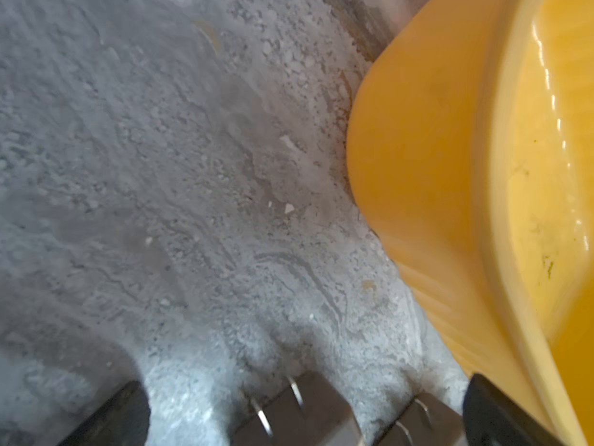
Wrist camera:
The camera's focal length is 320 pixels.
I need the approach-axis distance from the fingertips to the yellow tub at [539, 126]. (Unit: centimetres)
11.8 cm
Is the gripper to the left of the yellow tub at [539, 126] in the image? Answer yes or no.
yes
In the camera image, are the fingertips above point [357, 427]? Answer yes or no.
yes
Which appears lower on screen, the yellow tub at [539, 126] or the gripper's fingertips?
the gripper's fingertips
